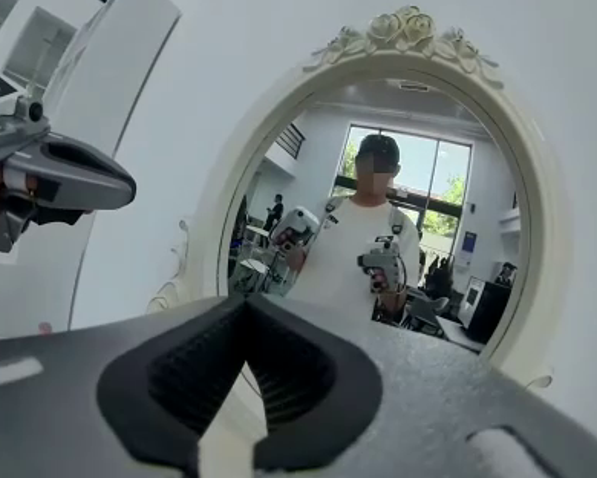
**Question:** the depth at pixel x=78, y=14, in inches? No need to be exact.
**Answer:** 37 inches, roughly.

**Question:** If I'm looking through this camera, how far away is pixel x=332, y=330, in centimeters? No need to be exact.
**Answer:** About 9 centimeters.

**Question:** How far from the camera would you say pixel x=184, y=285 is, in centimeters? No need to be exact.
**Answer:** I'd say 40 centimeters.

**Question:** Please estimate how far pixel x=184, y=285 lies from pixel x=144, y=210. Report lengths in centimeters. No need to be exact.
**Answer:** Somewhere around 26 centimeters.

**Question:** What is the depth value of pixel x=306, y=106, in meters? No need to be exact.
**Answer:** I'd say 0.36 meters.

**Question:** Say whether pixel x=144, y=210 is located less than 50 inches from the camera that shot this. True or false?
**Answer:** true

